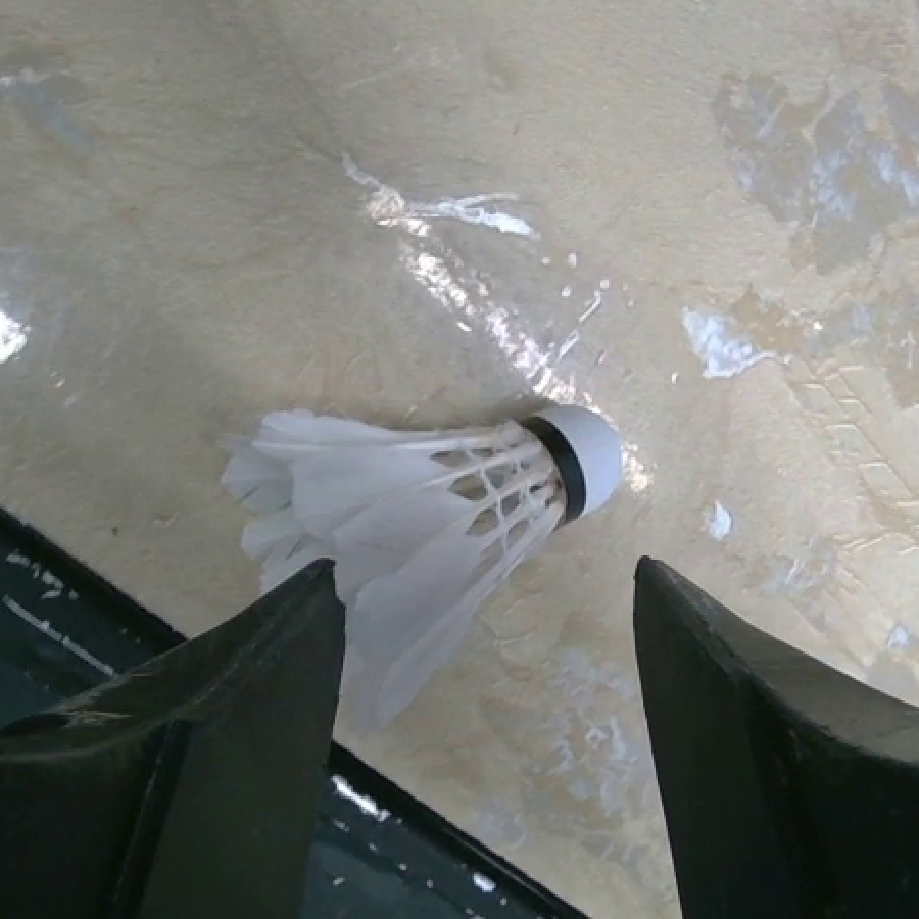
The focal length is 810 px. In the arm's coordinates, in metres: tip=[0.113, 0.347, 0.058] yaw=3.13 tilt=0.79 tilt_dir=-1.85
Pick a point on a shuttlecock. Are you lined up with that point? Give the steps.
Shuttlecock: at (417, 513)
Where the gripper would land if lowered vertically: (479, 570)
Gap right in the picture ≈ -0.013 m
Gap up in the picture ≈ 0.012 m
Picture right, in the arm's axes = (cos(yaw), sin(yaw)) = (cos(3.13), sin(3.13)) = (-1.000, 0.012)
Picture up, in the arm's axes = (-sin(yaw), cos(yaw)) = (-0.012, -1.000)
Move = gap right * picture right + gap up * picture up = -0.013 * (-1.000, 0.012) + 0.012 * (-0.012, -1.000) = (0.013, -0.012) m
Target = tip + move = (0.113, 0.347) + (0.013, -0.012) = (0.126, 0.335) m
Distance to move = sqrt(0.013^2 + (-0.012)^2) = 0.018 m
Lined up (within 0.02 m)? 0.018 < 0.02, so yes
